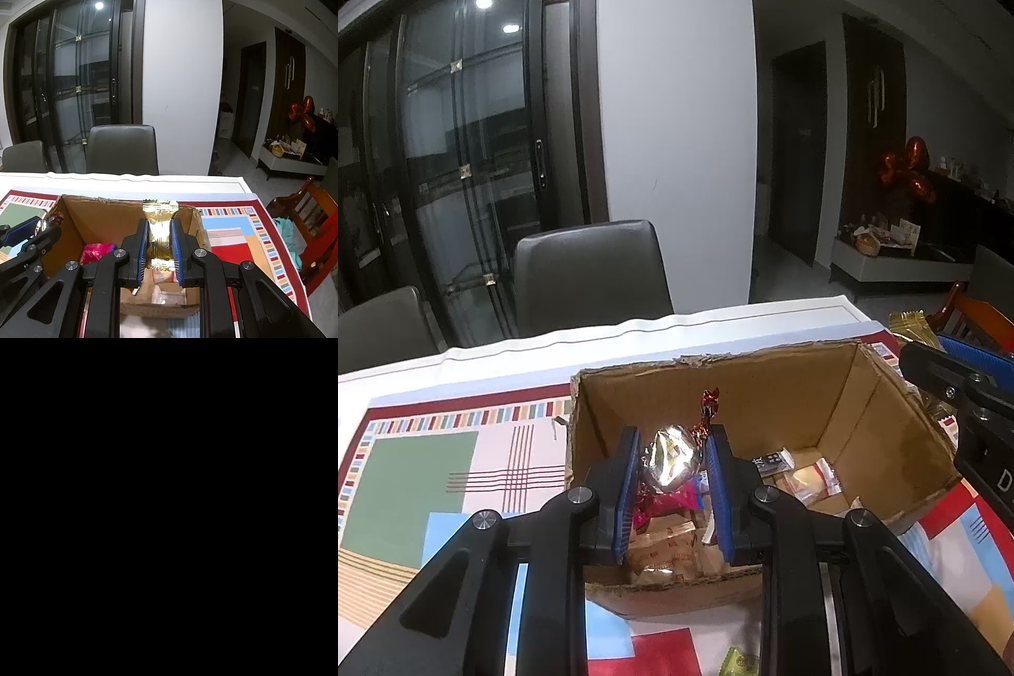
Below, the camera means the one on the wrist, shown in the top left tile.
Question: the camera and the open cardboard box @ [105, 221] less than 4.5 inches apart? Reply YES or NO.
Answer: NO.

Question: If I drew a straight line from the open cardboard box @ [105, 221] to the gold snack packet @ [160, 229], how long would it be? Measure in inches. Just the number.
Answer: 7.1

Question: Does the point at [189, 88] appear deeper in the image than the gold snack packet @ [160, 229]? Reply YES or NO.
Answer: YES.

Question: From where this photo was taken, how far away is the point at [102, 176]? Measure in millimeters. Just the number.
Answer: 558

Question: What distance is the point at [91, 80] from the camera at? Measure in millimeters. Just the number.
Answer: 1100

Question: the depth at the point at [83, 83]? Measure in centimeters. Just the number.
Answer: 110.5

